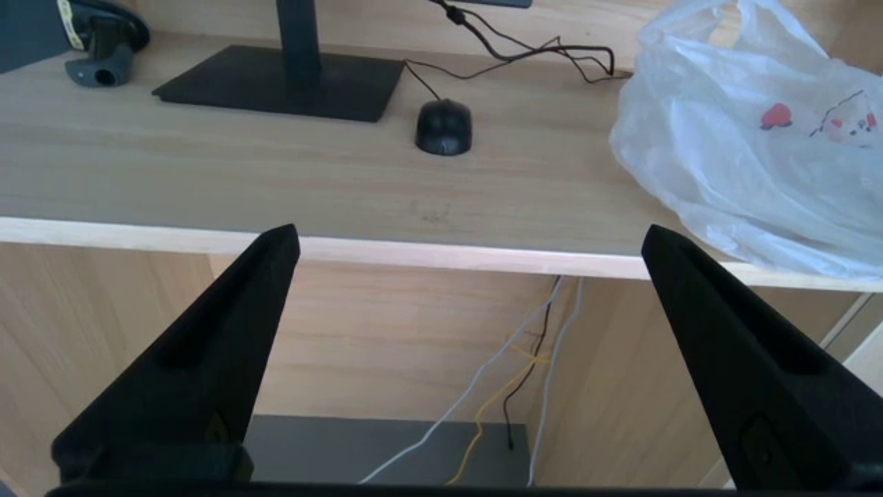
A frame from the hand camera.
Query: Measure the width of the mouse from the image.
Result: about 4.7 cm
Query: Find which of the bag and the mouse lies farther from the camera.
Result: the mouse
